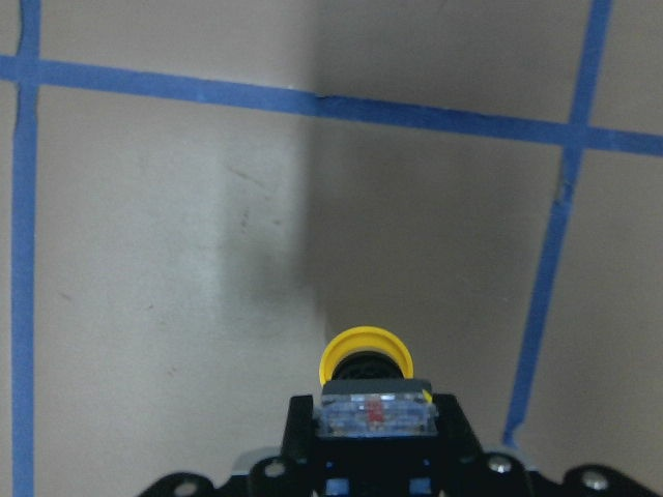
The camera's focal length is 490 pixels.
Input: Estimate the distance that separates the point at 397,206 and the point at 70,456. Report lengths in cm. Digits only.
Output: 19.8
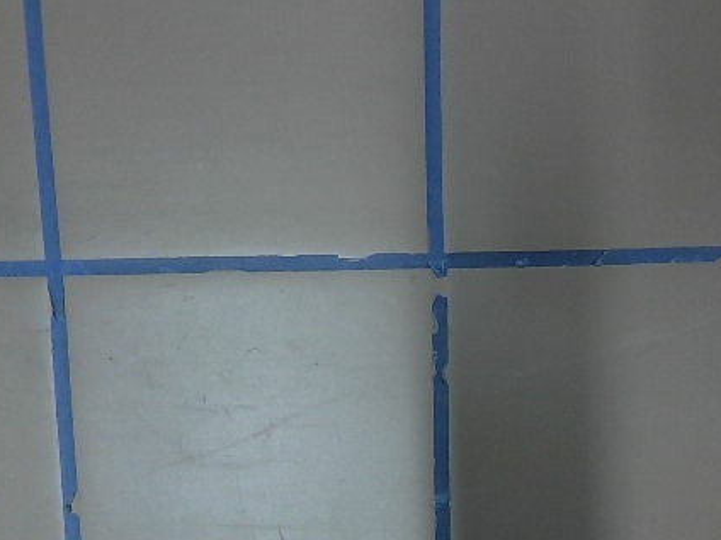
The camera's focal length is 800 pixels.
Input: Estimate the distance that separates the point at 104,55 and the point at 21,532. Report lengths in cm. Digits only.
Output: 31.0
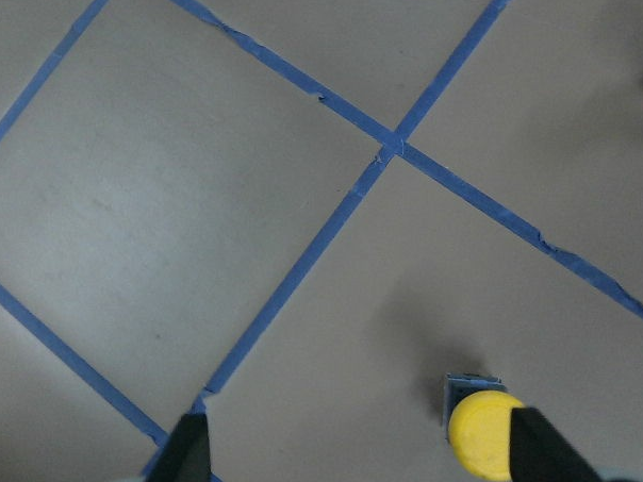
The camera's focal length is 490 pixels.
Input: Estimate the distance that separates the point at 37,21 and the point at 521,234. Report lengths in cm. Digits only.
Output: 37.9
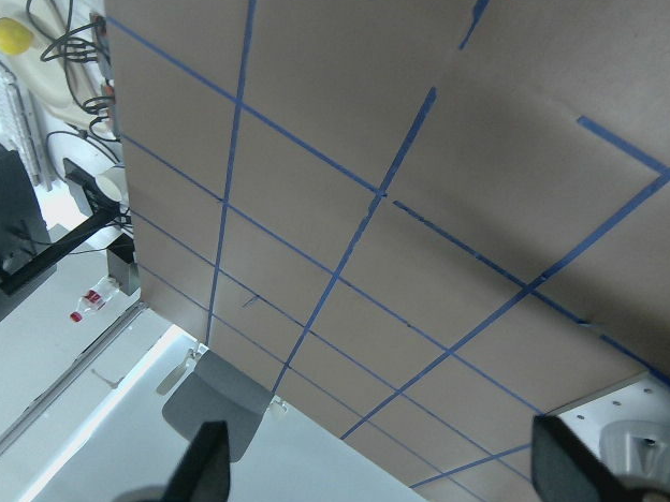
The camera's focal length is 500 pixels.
Input: Estimate the distance that separates the point at 115,106 and the point at 171,423. Report lengths in cm. Digits only.
Output: 164.4
